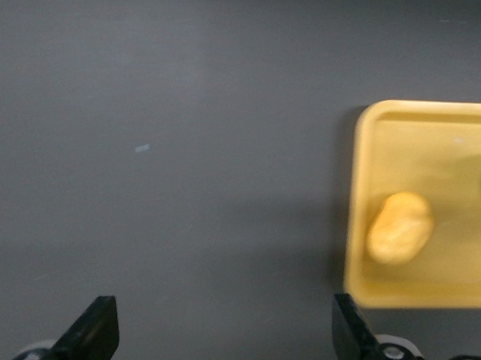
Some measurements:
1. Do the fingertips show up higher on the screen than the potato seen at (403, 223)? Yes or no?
No
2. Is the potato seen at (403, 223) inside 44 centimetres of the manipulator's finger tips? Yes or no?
Yes
